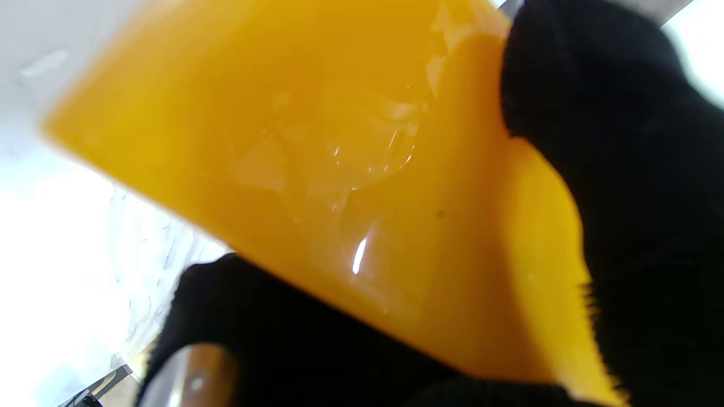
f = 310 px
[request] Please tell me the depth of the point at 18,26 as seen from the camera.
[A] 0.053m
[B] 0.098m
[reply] B
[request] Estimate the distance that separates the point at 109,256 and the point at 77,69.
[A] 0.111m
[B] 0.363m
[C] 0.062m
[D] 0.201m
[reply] D
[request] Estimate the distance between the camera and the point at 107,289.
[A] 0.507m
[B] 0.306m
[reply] B
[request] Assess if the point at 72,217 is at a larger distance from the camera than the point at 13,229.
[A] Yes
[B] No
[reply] A
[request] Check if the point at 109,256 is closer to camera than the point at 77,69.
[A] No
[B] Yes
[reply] A
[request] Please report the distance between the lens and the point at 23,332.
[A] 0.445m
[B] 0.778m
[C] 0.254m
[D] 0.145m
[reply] C
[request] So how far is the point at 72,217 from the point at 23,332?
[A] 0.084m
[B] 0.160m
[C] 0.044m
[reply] B
